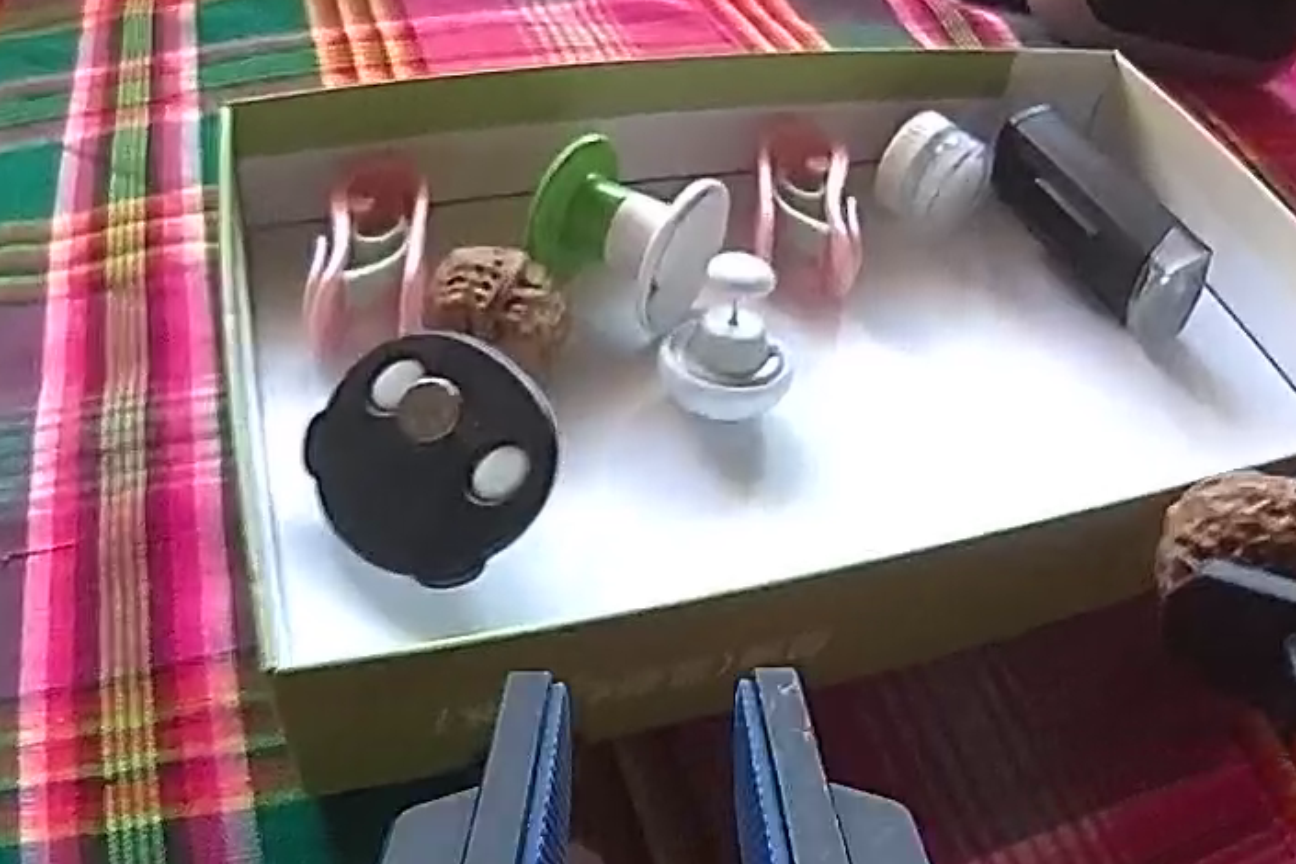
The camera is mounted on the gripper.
Query: Quick check: width of the black disc? (in centimetres)
Result: Approx. 4.1 centimetres.
Query: camera to the walnut at column 1273, row 524 distance pls
(in centimetres)
Result: Approx. 13.8 centimetres.
Query: How far is the black disc at column 436, row 449 from the walnut at column 1273, row 524? (in centimetres)
Result: Approx. 13.0 centimetres.
Query: What's the depth to the black disc? (in centimetres)
Result: Approx. 18.5 centimetres.
